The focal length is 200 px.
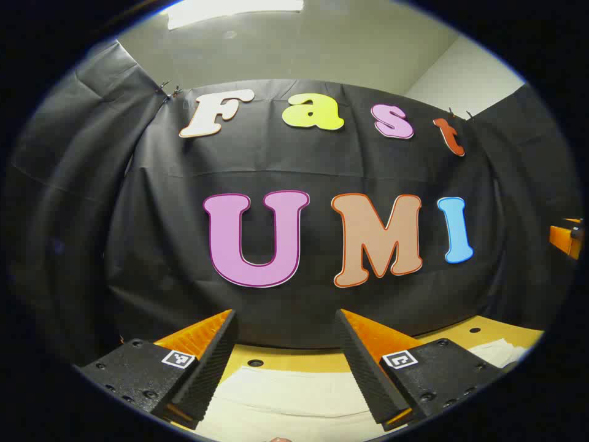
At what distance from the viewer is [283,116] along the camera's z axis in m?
0.715

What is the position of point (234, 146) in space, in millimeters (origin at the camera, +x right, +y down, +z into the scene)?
(-221, -314, 654)

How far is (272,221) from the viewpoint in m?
0.566

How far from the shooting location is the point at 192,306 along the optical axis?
21.30 inches

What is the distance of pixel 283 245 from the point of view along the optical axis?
0.544m

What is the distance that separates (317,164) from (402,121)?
555 mm

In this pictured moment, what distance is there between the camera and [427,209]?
0.603 metres

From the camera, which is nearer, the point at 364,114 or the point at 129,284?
the point at 129,284

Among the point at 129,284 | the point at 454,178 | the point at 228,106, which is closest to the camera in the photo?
the point at 129,284

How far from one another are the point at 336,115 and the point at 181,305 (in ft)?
3.409

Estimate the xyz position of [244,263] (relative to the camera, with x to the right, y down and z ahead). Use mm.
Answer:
(-145, 138, 545)

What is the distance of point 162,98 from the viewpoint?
773mm

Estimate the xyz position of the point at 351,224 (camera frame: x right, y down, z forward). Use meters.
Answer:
(0.168, 0.011, 0.563)

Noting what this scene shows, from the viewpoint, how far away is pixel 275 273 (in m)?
0.540

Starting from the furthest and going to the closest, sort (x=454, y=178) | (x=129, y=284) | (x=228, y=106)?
(x=228, y=106)
(x=454, y=178)
(x=129, y=284)

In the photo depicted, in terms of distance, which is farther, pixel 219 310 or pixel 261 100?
pixel 261 100

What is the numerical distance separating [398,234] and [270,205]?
16.24 inches

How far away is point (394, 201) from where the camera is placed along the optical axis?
59.3 cm

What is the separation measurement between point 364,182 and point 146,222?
0.768 meters

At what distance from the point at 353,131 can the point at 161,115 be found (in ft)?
3.130

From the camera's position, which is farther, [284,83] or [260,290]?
[284,83]

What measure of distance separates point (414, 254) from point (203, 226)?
0.694 metres

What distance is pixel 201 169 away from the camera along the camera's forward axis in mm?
615
